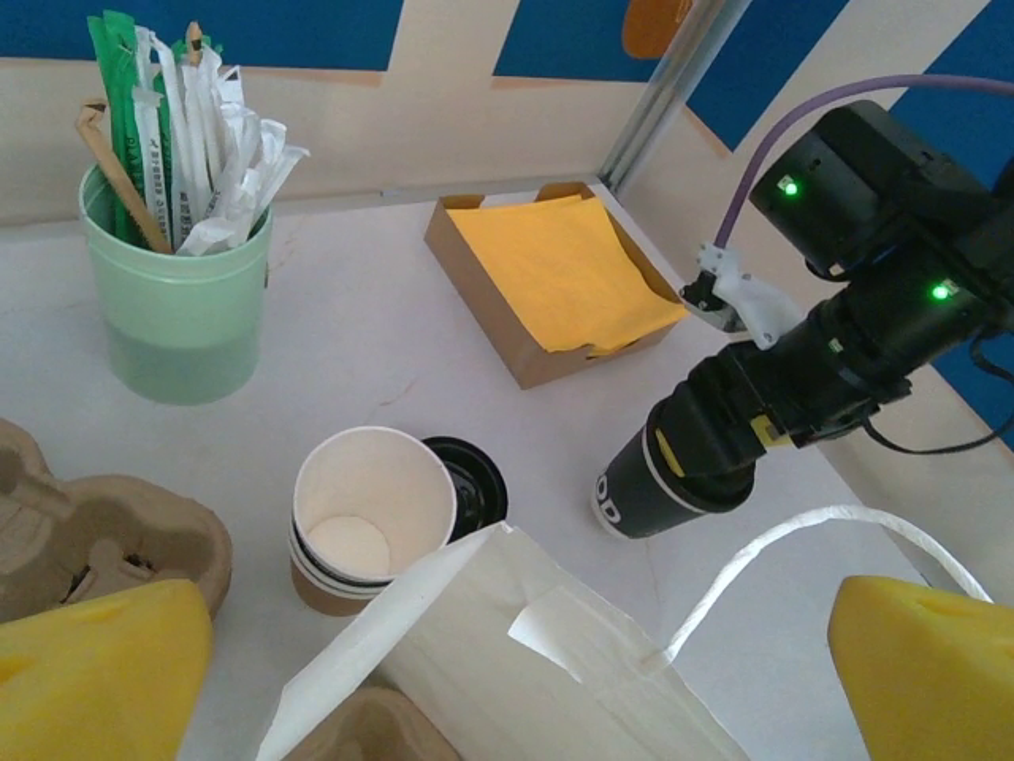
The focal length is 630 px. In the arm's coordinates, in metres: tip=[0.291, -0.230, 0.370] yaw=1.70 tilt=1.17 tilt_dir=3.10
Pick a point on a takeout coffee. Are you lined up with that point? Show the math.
Takeout coffee: pixel (640, 489)
Where the gripper would land if it went straight down: below the picture
Offset right in the picture ≈ 0.194 m
Offset up in the picture ≈ 0.190 m
Picture right, in the arm's axes = (cos(yaw), sin(yaw)) = (cos(1.70), sin(1.70)) = (-0.129, 0.992)
Picture up, in the arm's axes = (-sin(yaw), cos(yaw)) = (-0.992, -0.129)
Move = offset right * picture right + offset up * picture up = 0.194 * (-0.129, 0.992) + 0.190 * (-0.992, -0.129) = (-0.214, 0.168) m
Target = tip + move = (0.291, -0.230) + (-0.214, 0.168) = (0.077, -0.062) m
Distance to move = sqrt((-0.214)^2 + 0.168^2) = 0.272 m
Lined up (within 0.02 m)? 0.272 >= 0.02, so no
